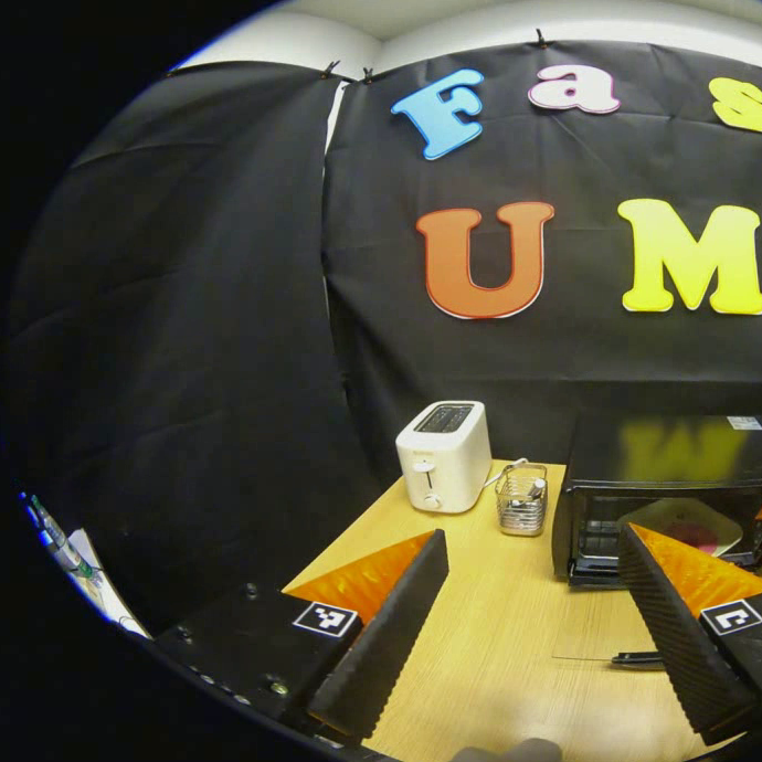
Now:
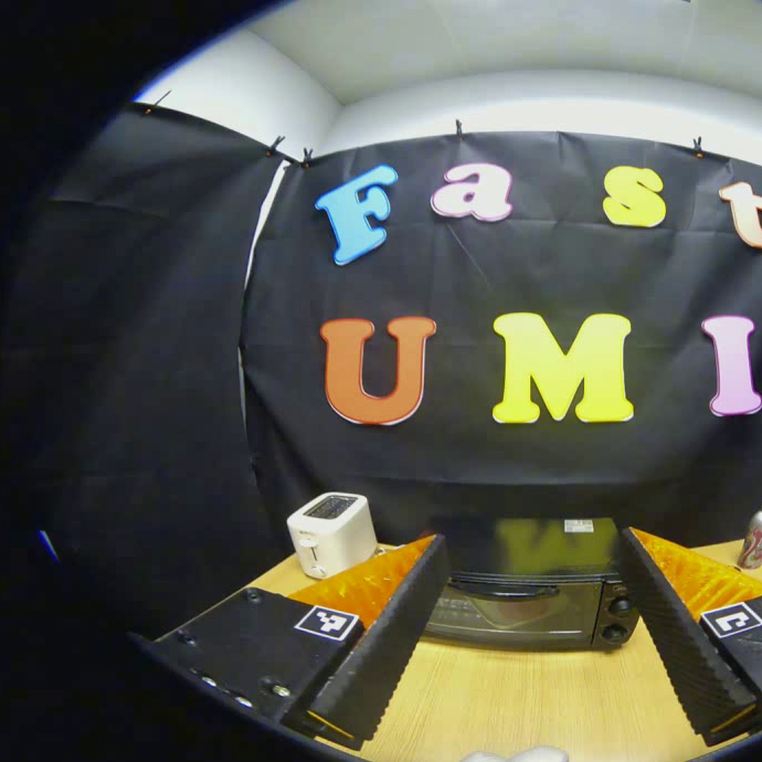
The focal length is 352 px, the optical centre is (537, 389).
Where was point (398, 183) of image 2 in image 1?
[484, 83]
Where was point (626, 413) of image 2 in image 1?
[761, 306]
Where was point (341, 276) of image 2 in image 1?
[435, 170]
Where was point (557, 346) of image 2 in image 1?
[687, 233]
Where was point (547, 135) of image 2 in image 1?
[638, 45]
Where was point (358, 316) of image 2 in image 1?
[460, 205]
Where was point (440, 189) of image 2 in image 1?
[535, 85]
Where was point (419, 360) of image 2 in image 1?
[537, 245]
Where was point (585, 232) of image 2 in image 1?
[701, 129]
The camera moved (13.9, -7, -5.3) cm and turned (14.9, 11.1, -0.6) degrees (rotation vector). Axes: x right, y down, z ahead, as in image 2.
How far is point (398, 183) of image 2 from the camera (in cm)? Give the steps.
Same point in image 1: (484, 83)
Lens distortion: too large to triangulate
Estimated depth: about 77.0 cm
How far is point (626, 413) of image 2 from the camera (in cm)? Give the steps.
Same point in image 1: (761, 306)
Lens distortion: too large to triangulate
Estimated depth: about 78.6 cm
